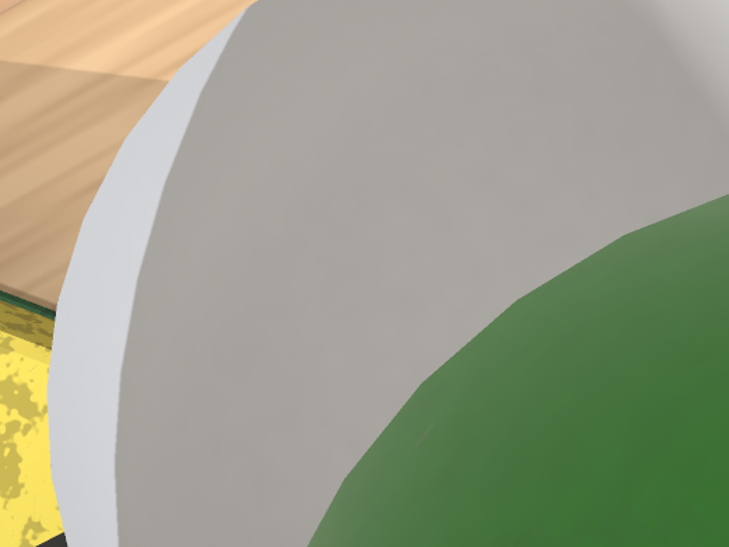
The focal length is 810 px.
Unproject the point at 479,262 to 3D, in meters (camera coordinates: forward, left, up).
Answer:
(0.024, -0.003, 0.000)

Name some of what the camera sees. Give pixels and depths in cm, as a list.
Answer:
- bottle [413, 230]: 2.7 cm

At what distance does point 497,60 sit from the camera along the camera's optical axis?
33 mm

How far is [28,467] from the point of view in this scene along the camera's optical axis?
0.141 m

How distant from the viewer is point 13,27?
164 mm

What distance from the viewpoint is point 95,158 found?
166mm

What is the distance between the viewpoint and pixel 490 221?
0.083 feet

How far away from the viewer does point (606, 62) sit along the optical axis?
31 mm

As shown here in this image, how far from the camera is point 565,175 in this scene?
26mm

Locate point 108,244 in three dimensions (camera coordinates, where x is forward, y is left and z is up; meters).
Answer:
(0.047, 0.015, 0.002)

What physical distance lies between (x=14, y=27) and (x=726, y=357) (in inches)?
7.08

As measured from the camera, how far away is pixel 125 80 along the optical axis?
165 mm
